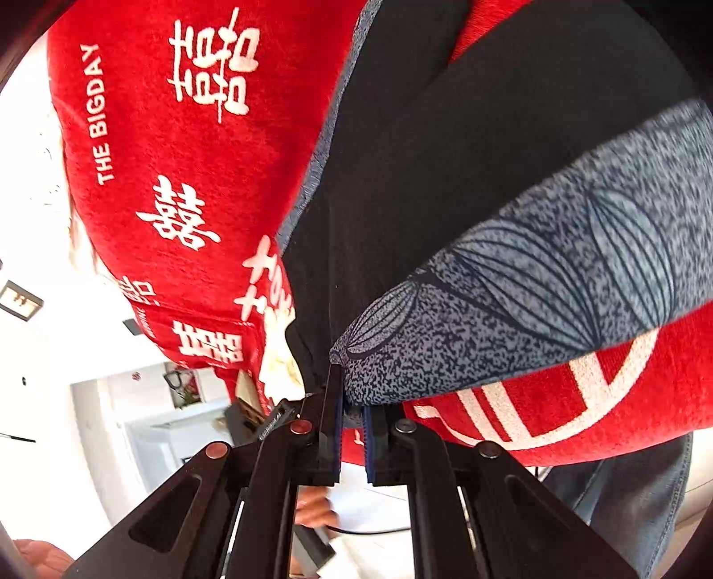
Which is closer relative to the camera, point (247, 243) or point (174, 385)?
point (247, 243)

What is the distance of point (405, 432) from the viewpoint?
2.97 inches

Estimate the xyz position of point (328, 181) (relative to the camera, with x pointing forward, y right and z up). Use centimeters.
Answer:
(32.5, -2.7, 15.4)

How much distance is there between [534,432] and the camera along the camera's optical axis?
0.133 m

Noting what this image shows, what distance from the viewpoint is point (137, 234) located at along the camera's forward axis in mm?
492

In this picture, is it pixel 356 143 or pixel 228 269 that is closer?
pixel 356 143

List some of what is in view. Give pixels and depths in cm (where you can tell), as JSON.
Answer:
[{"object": "black cloth", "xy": [446, 156]}, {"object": "red blanket", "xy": [178, 156], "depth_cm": 35.5}]

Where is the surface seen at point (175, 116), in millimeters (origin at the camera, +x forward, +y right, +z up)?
(291, -277, 295)

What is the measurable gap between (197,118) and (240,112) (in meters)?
0.081

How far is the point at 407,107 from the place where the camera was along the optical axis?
164 mm

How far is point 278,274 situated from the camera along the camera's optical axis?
59.9 cm

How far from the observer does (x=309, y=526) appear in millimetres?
195

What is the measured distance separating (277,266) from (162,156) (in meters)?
0.354

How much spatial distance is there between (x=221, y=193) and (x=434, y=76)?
1.377 ft

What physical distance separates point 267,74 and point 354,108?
0.481ft

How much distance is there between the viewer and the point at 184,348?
3.770ft

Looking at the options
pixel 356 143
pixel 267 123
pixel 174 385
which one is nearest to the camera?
pixel 356 143

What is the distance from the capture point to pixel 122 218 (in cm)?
43.6
